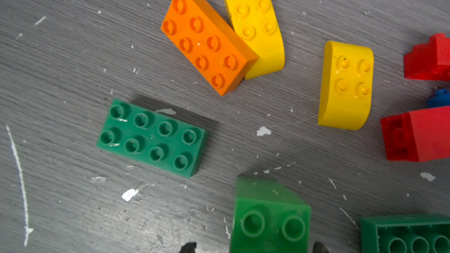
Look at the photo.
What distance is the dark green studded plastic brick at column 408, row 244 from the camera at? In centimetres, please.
14.8 centimetres

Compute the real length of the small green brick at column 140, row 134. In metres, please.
0.064 metres

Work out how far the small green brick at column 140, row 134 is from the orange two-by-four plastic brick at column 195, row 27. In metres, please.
0.074 metres

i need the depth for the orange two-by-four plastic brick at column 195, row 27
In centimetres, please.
14.4 centimetres

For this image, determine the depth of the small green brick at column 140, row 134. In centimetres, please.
14.4 centimetres

